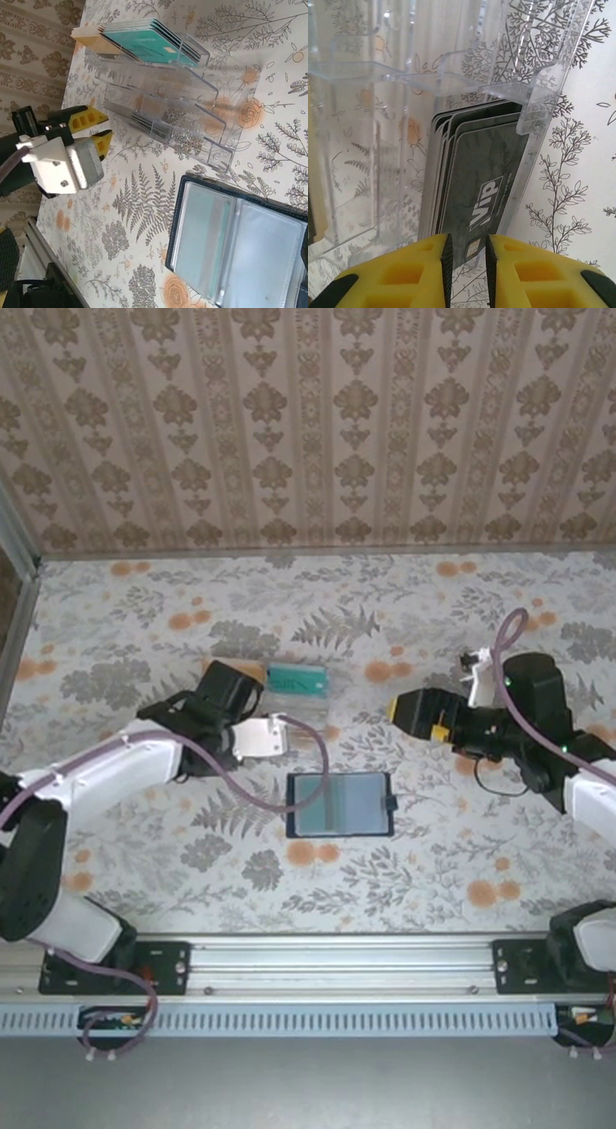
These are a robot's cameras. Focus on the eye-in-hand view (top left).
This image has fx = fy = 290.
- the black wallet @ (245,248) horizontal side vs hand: right
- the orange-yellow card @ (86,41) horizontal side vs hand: left
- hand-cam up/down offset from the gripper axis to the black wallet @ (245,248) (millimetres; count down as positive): +121
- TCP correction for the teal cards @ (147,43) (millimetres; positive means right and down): [-8, -33]
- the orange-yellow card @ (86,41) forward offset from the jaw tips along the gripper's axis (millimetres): 273
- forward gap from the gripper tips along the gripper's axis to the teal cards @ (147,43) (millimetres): 183
